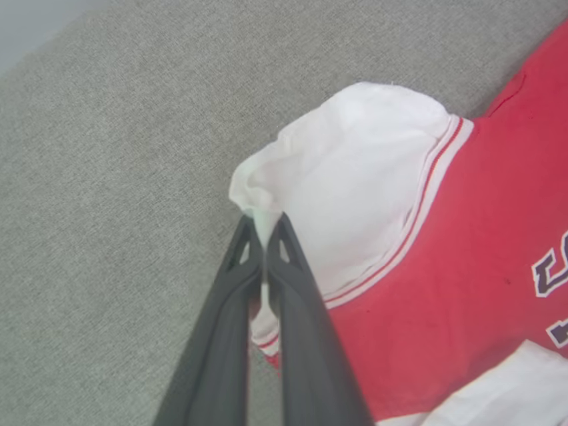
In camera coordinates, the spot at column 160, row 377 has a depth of 194 millimetres.
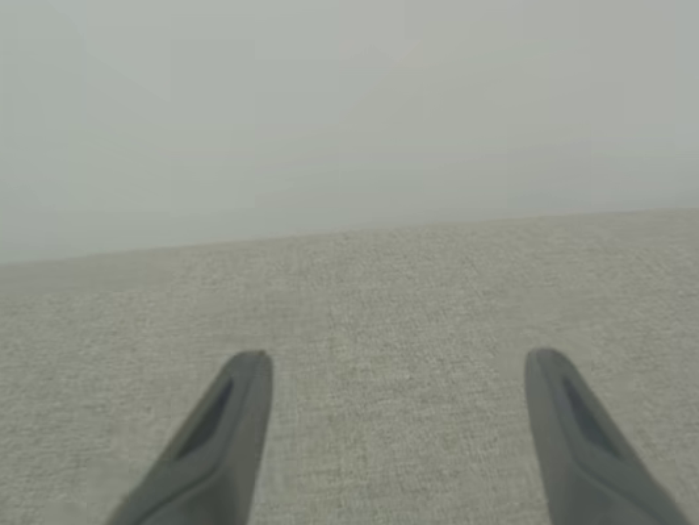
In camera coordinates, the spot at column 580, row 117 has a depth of 548 millimetres.
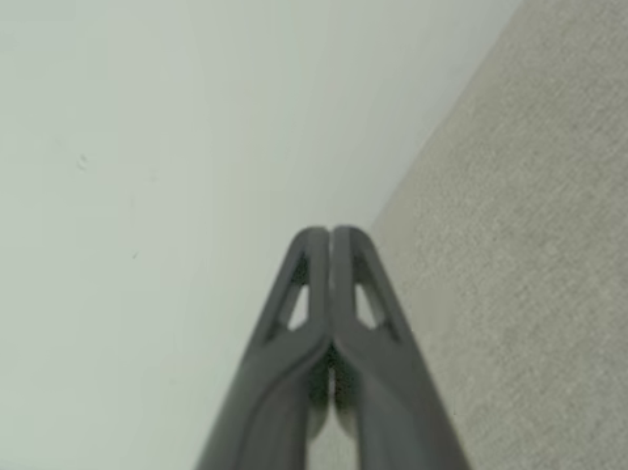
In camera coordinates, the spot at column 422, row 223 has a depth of 389 millimetres.
